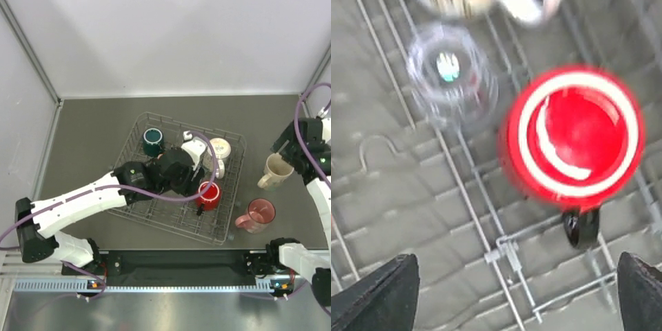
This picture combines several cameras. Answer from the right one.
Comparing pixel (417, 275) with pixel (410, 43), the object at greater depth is pixel (410, 43).
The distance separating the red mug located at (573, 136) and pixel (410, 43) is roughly 17 centimeters.
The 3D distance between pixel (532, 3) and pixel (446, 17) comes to 7 centimeters.
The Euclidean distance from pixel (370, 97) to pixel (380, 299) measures 29 centimeters.
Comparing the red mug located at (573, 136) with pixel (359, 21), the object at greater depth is pixel (359, 21).
